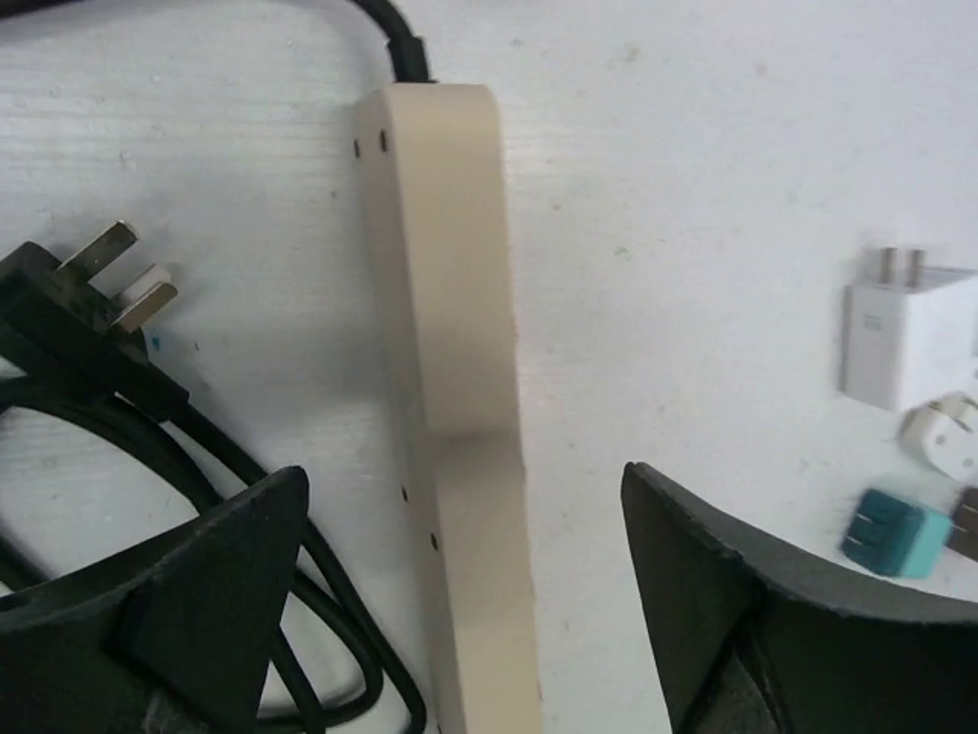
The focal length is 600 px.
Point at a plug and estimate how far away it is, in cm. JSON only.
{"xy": [911, 317], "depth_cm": 25.3}
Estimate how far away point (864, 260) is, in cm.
27.4
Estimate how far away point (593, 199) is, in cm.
21.3
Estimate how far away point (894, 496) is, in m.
0.319
